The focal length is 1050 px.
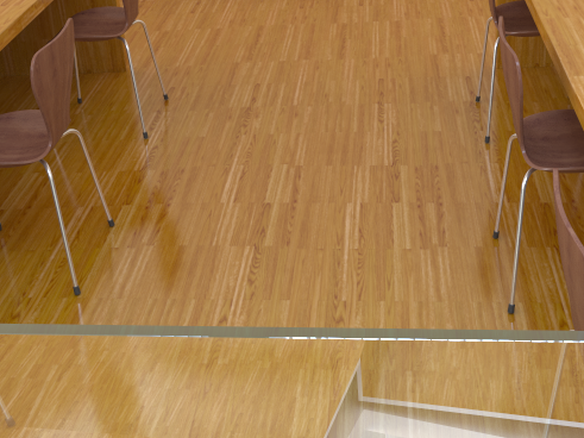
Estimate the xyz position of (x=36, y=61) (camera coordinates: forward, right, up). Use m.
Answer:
(2.73, -0.65, 0.41)

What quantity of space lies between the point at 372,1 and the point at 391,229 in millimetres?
2548

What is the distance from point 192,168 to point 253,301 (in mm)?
953

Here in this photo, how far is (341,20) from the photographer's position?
5199 mm

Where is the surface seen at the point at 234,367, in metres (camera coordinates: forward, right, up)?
(1.37, -0.07, -0.19)

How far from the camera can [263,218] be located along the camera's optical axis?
3.34m

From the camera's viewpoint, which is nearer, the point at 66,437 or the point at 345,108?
the point at 66,437

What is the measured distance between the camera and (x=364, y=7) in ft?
17.6

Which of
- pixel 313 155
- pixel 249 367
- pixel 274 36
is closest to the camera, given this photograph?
pixel 249 367

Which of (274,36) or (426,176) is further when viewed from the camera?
(274,36)

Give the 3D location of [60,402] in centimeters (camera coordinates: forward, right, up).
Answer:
(144, -31, -24)

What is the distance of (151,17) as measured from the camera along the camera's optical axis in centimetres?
549

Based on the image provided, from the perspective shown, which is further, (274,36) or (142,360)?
(274,36)

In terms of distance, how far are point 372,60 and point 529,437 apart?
3420 mm

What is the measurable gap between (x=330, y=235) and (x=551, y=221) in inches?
26.5

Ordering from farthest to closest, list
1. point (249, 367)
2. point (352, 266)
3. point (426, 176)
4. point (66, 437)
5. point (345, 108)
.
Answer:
1. point (345, 108)
2. point (426, 176)
3. point (352, 266)
4. point (66, 437)
5. point (249, 367)

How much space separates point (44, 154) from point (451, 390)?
1.84 meters

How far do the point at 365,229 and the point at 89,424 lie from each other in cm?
185

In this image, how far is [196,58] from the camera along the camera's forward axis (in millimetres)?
4821

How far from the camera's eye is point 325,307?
2.84m

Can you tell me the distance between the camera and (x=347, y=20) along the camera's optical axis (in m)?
5.19

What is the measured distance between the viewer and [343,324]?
2.76m

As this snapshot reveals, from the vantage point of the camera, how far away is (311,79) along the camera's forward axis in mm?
4468
